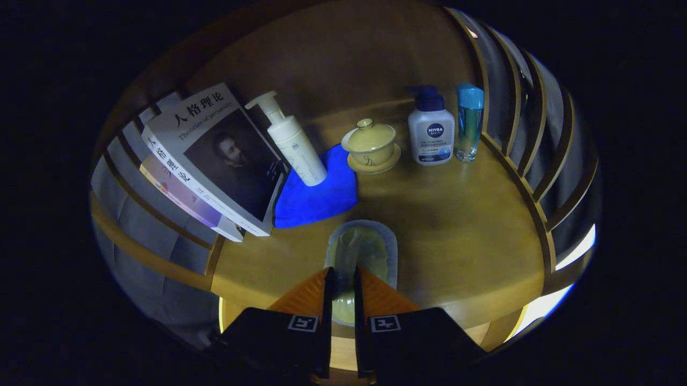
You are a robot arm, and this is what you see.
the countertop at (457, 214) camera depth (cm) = 19
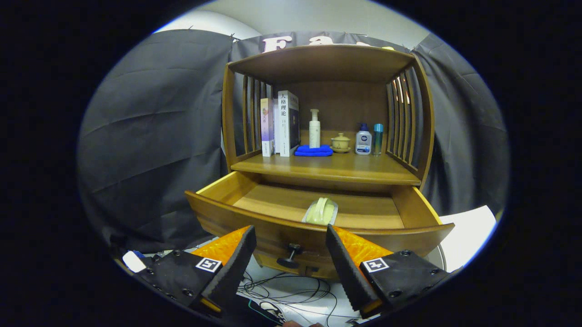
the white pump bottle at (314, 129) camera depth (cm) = 55
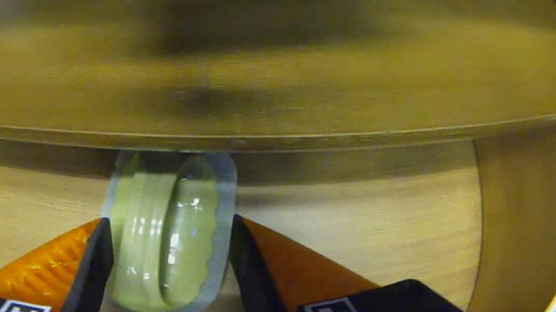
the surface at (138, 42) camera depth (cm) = 10
